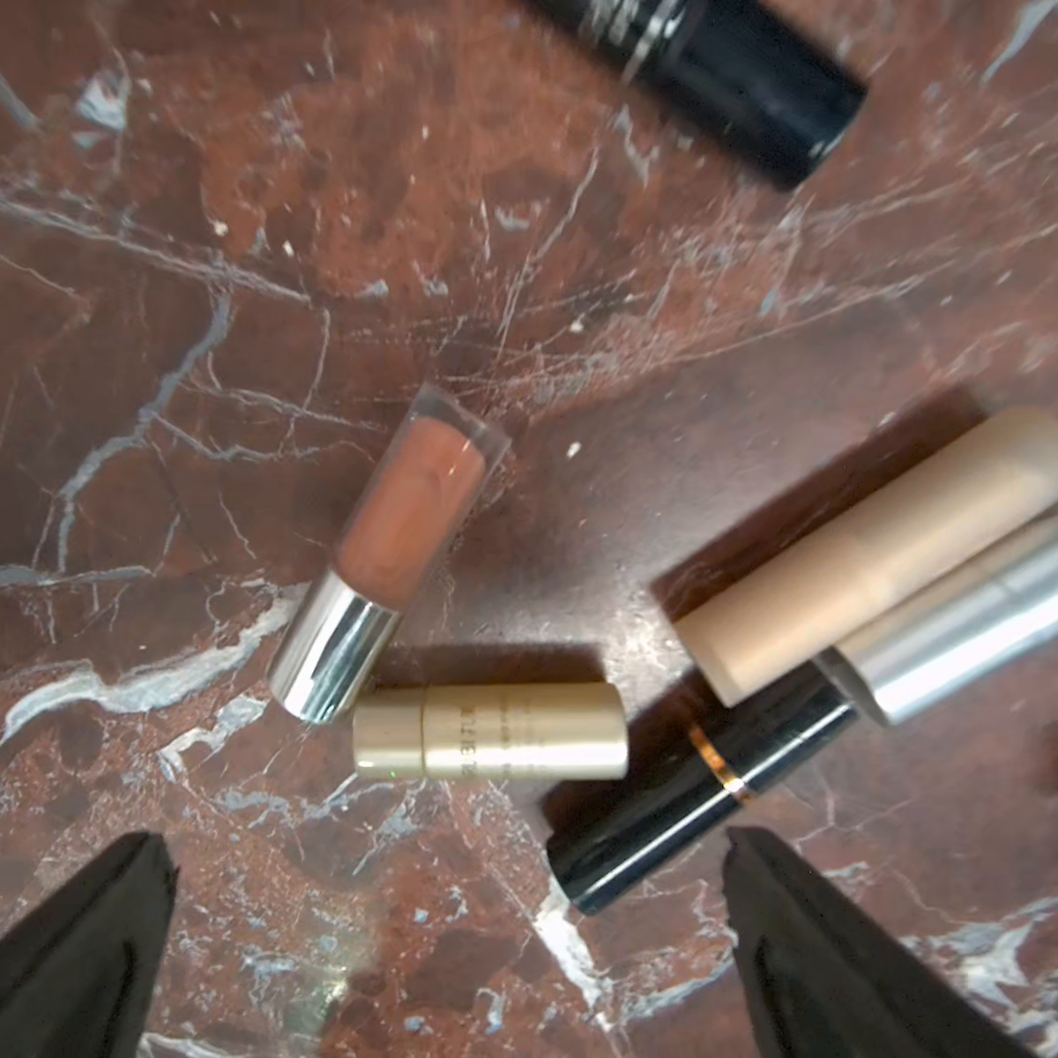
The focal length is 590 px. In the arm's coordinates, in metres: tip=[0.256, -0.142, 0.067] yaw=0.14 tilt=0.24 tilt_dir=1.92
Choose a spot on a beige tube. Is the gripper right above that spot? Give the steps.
Beige tube: pixel (972, 494)
Where the gripper would land: (452, 710)
Offset right in the image ≈ 0.106 m
Offset up in the image ≈ 0.050 m
Image right, in the arm's axes = (cos(yaw), sin(yaw)) = (cos(0.14), sin(0.14)) = (0.990, 0.140)
Image up, in the arm's axes = (-sin(yaw), cos(yaw)) = (-0.140, 0.990)
Move = offset right × image right + offset up × image up = 0.106 × (0.990, 0.140) + 0.050 × (-0.140, 0.990) = (0.098, 0.064) m
New position = tip + move = (0.256, -0.142) + (0.098, 0.064) = (0.354, -0.078) m
Distance to move = √(0.098² + 0.064²) = 0.117 m
Lined up (within 0.02 m)? 0.117 ≥ 0.02, so no
